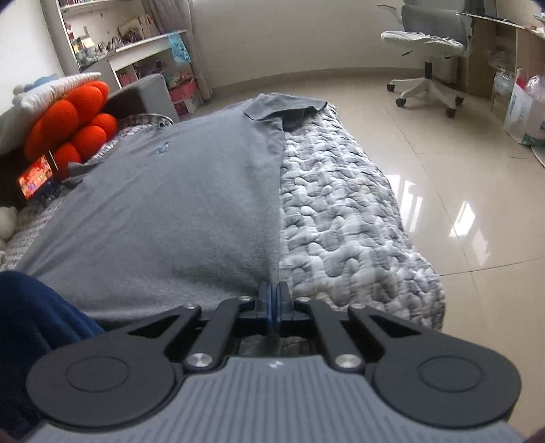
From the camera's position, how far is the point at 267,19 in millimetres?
1591

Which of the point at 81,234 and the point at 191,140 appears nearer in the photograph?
the point at 81,234

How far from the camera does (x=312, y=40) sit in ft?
5.560

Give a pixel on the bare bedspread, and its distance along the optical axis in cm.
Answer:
(340, 222), 24.0 cm

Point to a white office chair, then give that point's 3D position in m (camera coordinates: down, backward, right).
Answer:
[429, 51], at (-0.956, -0.930, 0.844)

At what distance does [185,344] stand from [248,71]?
2393mm

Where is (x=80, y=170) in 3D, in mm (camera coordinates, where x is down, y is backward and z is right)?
(-148, -508, -505)

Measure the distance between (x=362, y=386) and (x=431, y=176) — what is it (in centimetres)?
104.5

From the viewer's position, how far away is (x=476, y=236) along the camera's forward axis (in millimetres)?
636

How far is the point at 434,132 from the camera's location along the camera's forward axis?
107.6 cm

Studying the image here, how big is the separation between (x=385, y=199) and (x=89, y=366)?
0.972ft

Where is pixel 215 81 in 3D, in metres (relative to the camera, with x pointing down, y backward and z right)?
(-1.362, -2.057, -0.551)

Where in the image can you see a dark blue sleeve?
(34, 317)

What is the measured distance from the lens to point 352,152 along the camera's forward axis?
33.8cm

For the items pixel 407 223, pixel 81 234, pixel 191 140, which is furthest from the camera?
pixel 407 223

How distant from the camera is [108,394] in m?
0.039

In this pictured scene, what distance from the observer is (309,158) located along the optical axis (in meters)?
0.329

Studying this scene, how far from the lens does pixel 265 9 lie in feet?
4.983

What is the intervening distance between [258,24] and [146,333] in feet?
7.666

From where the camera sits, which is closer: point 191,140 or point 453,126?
point 191,140

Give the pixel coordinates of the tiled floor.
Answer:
[442,170]
